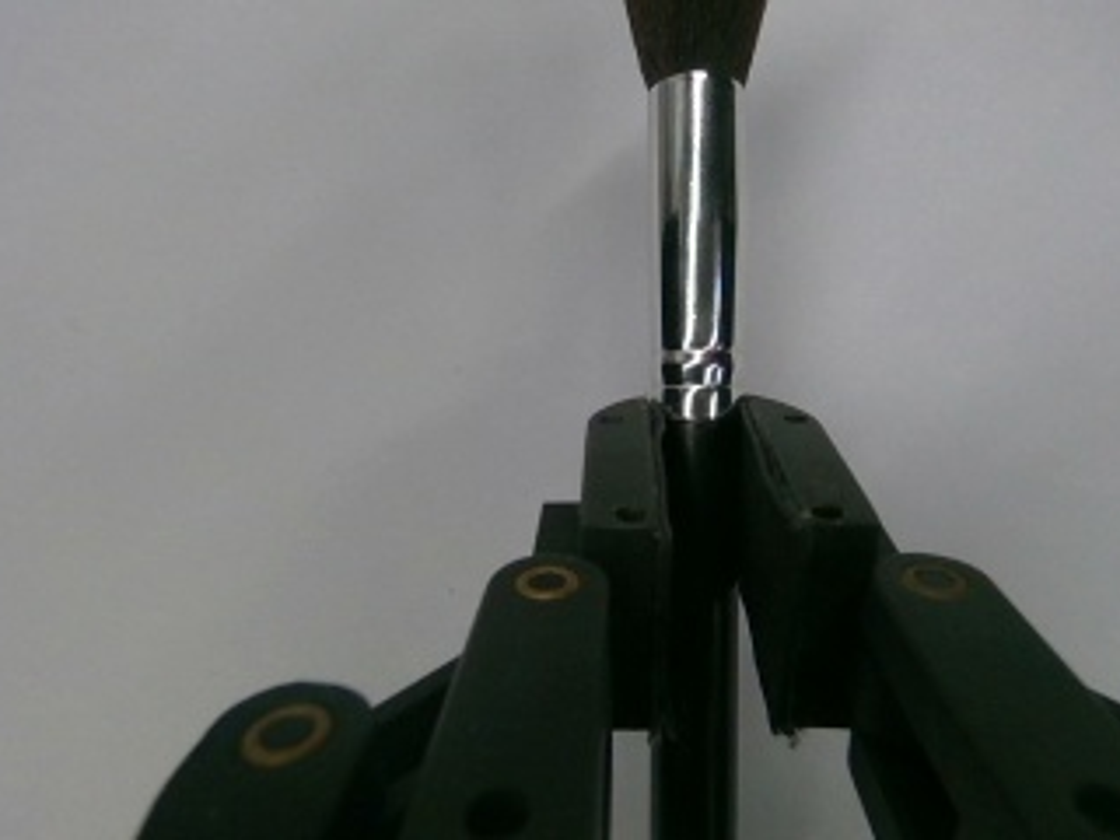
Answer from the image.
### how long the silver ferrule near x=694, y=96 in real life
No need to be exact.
4 cm

